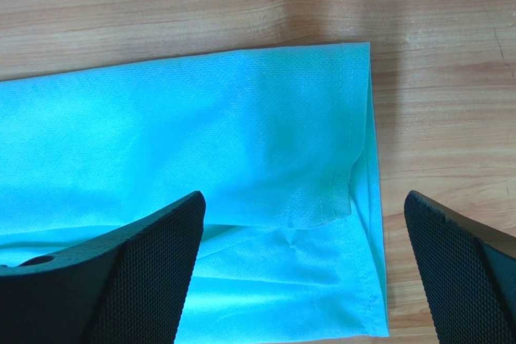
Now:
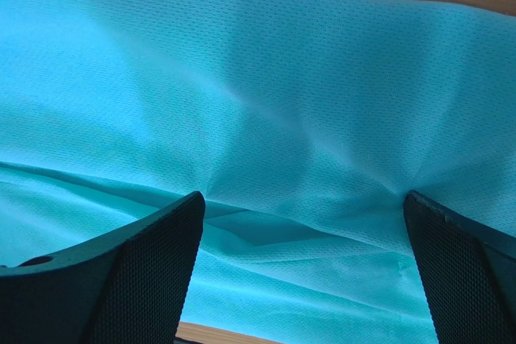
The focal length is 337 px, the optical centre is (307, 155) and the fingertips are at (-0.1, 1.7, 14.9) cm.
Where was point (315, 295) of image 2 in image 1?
[244, 291]
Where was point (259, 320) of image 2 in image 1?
[211, 329]
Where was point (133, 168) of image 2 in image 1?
[77, 214]
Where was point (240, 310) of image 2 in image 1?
[193, 324]
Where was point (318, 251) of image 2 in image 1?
[219, 243]
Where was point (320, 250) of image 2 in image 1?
[219, 243]
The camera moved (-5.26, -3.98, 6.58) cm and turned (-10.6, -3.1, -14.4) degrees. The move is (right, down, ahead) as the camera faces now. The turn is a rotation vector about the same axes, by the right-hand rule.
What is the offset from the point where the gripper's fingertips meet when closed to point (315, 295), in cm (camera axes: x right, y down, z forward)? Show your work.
Same point in image 1: (244, 291)
Lens distortion: small
Corrected for the turn = (244, 291) rotated by (10.6, 3.1, 14.4) degrees = (243, 206)
Shift in y = 206 − 295 = -89 px
Pixels from centre = 206 − 155 = 51 px
Depth = (focal length × move down − pixels from centre × move ahead) / shift = (337 × (-3.98) − 51 × 6.58) / (-89) = (-1341.26 − 335.58) / (-89) = -1676.84 / (-89) = 18.8 cm
Right of the camera = (x − centre x) × depth / focal length = (315 − 307) × 18.8 / 337 = 0.4 cm
Down from the camera = (y − centre y) × depth / focal length = (295 − 155) × 18.8 / 337 = 7.8 cm
Offset = (right, down, depth) − fingertips = (0.4, 7.8, 18.8) − (-0.1, 1.7, 14.9) = (0.5, 6.1, 3.9) cm
Is that point where the fingertips would close? no
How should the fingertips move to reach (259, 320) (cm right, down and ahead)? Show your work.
Same point in image 1: (211, 329)
Lens distortion: small
Corrected for the turn = (211, 329) rotated by (10.6, 3.1, 14.4) degrees = (207, 231)
Shift in y = 231 − 320 = -89 px
Pixels from centre = 231 − 155 = 76 px
Depth = (focal length × move down − pixels from centre × move ahead) / shift = (337 × (-3.98) − 76 × 6.58) / (-89) = (-1341.26 − 500.08) / (-89) = -1841.34 / (-89) = 20.7 cm
Right of the camera = (x − centre x) × depth / focal length = (259 − 307) × 20.7 / 337 = -2.9 cm
Down from the camera = (y − centre y) × depth / focal length = (320 − 155) × 20.7 / 337 = 10.1 cm
Offset = (right, down, depth) − fingertips = (-2.9, 10.1, 20.7) − (-0.1, 1.7, 14.9) = (-2.8, 8.4, 5.8) cm
Is that point where the fingertips would close? no
